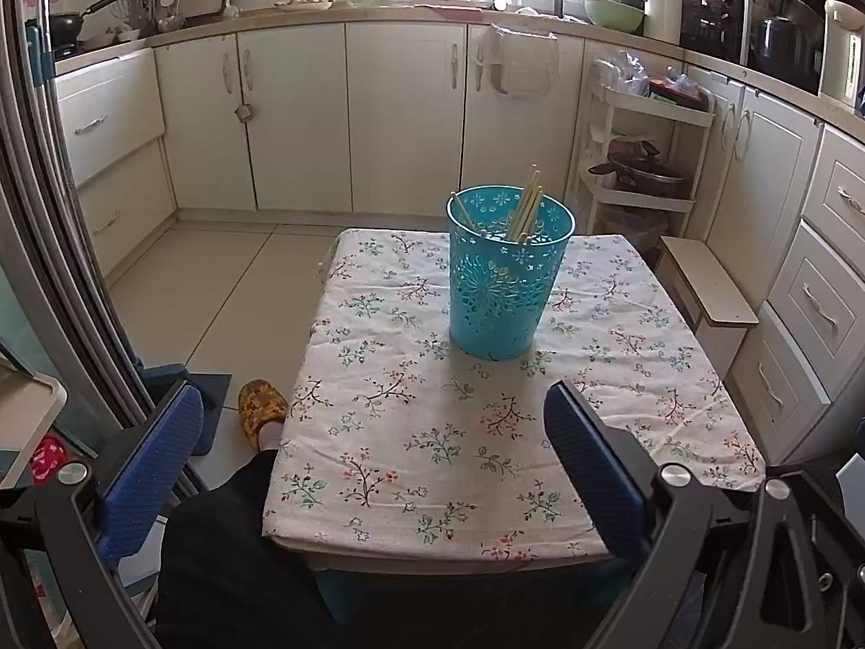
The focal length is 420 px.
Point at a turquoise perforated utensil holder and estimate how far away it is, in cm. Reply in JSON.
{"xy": [502, 280], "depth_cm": 38.0}
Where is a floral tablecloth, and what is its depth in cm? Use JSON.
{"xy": [443, 438], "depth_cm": 36.4}
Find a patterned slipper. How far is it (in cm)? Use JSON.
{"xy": [261, 410], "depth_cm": 80.1}
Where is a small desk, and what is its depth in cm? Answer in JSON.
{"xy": [466, 495], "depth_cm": 31.0}
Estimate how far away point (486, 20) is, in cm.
106.7
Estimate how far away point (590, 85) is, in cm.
107.2
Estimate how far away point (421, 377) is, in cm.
42.7
